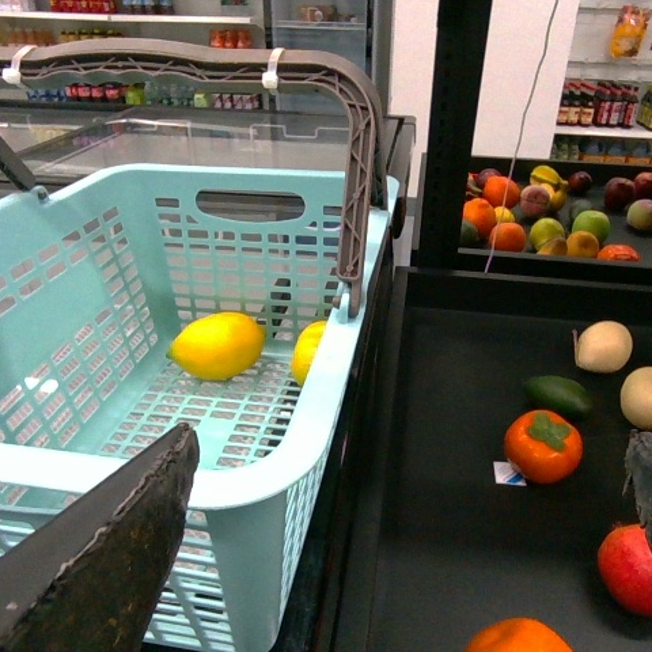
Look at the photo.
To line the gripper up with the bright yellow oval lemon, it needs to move 141 mm to the left.
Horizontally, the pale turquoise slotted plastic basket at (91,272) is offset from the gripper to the left.
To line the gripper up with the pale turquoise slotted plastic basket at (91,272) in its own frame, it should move 243 mm to the left and 119 mm down.
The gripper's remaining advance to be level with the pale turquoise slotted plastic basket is 352 mm.
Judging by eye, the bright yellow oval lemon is 495 mm from the camera.
